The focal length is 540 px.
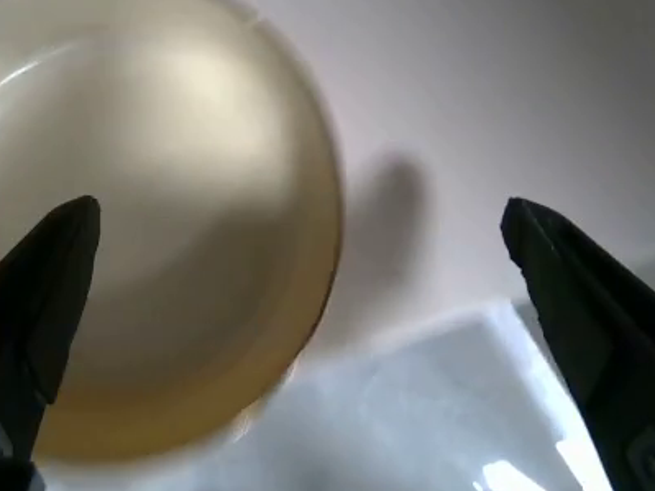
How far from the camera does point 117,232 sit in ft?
0.575

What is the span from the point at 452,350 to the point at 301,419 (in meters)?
0.178

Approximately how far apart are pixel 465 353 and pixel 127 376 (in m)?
0.481

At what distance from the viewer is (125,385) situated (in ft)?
0.551

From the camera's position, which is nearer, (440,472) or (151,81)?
(151,81)

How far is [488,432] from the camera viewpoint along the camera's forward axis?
591 mm

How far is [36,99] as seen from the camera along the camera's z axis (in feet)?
0.580

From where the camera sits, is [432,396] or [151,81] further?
[432,396]

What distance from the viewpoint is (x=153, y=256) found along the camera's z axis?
17.4 centimetres

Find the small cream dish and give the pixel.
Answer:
(97, 191)

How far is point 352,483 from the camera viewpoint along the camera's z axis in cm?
58.6

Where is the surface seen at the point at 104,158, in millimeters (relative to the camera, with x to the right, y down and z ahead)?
(-79, -31, 181)

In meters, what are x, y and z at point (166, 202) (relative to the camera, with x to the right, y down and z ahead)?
(-0.055, -0.014, 0.177)

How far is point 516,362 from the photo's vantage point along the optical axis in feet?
1.952

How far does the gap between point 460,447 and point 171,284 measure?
19.59 inches

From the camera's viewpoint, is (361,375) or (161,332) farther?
(361,375)

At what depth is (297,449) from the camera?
589 millimetres

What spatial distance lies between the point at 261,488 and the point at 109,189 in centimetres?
49.4
